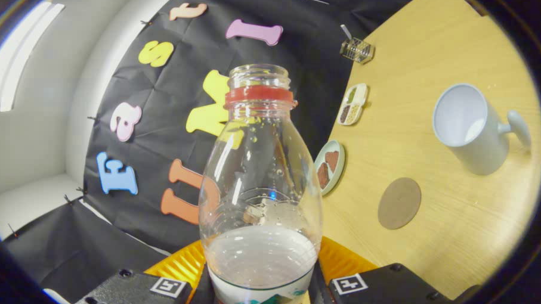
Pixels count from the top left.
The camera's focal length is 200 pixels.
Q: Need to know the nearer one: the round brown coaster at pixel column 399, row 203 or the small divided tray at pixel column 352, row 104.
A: round brown coaster
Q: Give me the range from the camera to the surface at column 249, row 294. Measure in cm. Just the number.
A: 6.6
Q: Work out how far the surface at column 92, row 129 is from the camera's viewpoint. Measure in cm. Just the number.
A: 88.8
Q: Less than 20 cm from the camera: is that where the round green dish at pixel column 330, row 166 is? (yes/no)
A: no
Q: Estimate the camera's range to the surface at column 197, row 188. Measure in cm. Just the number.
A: 84.1
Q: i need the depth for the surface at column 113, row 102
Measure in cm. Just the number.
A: 87.6
